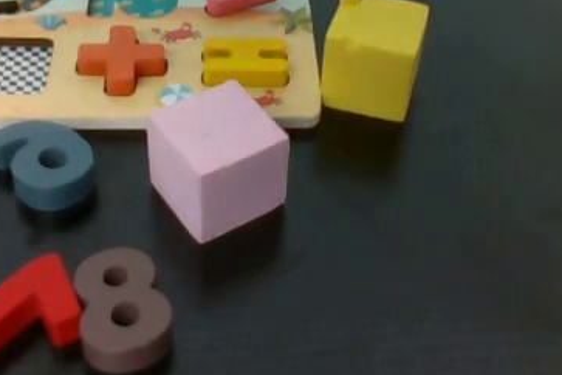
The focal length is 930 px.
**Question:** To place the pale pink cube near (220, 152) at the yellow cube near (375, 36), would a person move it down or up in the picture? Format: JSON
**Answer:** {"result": "up"}

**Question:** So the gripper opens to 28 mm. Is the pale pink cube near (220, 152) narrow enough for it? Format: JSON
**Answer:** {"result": false}

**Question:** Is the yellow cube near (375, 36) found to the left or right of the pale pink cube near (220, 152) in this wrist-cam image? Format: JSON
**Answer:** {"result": "right"}

